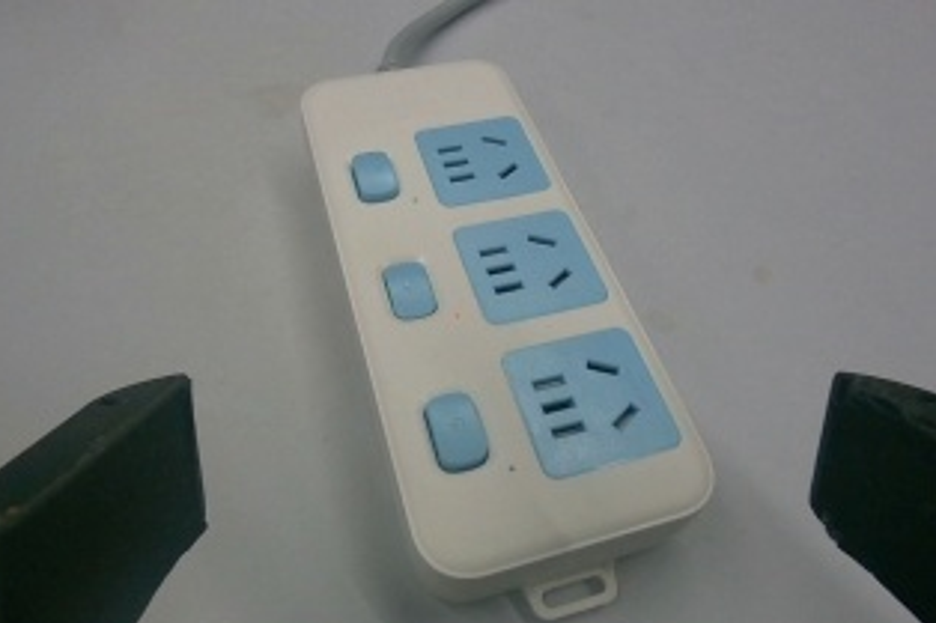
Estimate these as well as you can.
Going straight from the blue switch located at [451, 418] to the power strip located at [552, 469] covers 2.5 centimetres.
Based on the photo, the length of the blue switch located at [451, 418] is estimated at 1.8 centimetres.
The power strip has a depth from the camera of 14.3 centimetres.
For the power strip, the width is 6.8 centimetres.
The blue switch located at [451, 418] is approximately 1.2 centimetres in width.
